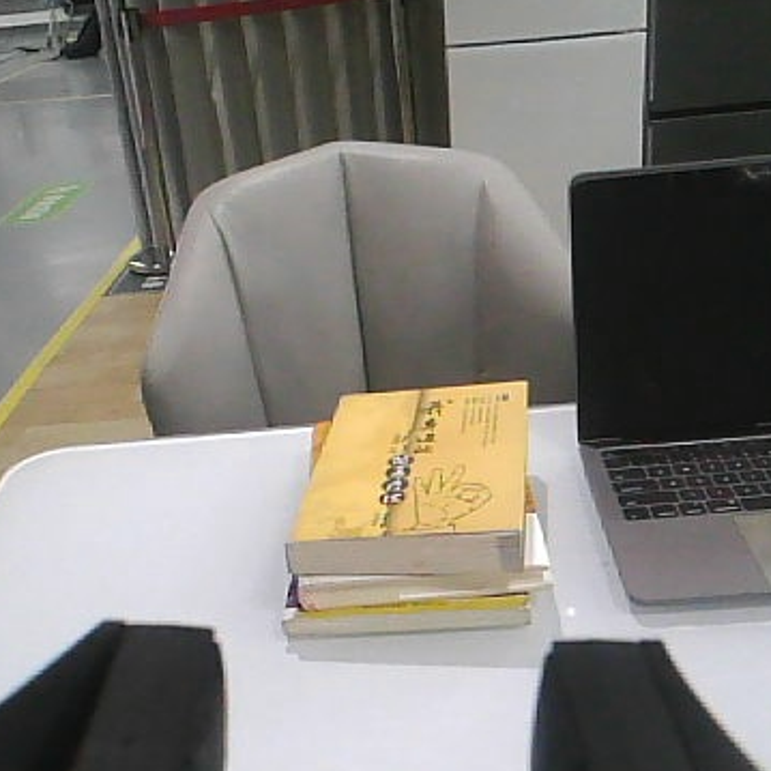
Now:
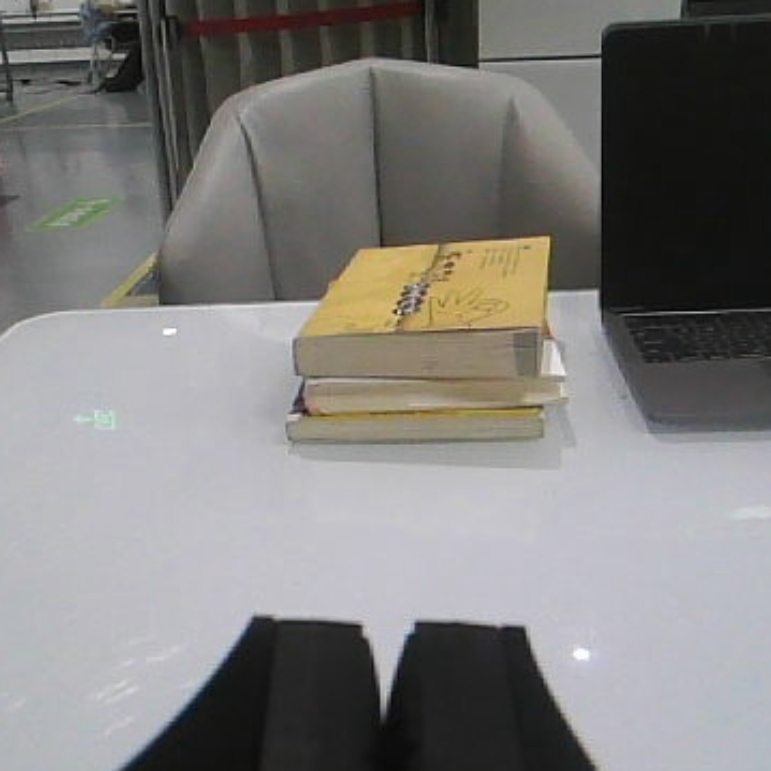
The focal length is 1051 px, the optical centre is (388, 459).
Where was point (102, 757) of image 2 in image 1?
out of view
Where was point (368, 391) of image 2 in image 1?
[360, 587]
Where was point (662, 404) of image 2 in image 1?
[643, 584]
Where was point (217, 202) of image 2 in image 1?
[198, 308]
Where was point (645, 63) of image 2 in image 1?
[611, 208]
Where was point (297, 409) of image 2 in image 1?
[292, 602]
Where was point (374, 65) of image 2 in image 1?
[344, 149]
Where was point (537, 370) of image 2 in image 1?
[521, 563]
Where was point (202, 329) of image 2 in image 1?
[193, 471]
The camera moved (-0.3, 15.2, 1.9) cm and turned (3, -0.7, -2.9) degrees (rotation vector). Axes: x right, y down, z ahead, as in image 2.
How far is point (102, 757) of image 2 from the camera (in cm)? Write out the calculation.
Same point in image 1: out of view, so can't triangulate
Estimated depth ≈ 38.3 cm
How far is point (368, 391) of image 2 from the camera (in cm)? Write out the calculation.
Same point in image 1: (360, 587)
Lens distortion: small
With the camera's turn undone = (360, 587) rotated by (-3, 0.7, 2.9) degrees = (365, 642)
Parallax in y = 642 - 391 = 251 px
Pixels from centre = 642 - 459 = 183 px
Depth = (focal length * move down - pixels from centre * move ahead) / parallax = (1051 * 15.2 - 183 * 1.9) / 251 = (15975.2 - 347.7) / 251 = 15627.5 / 251 = 62.3 cm
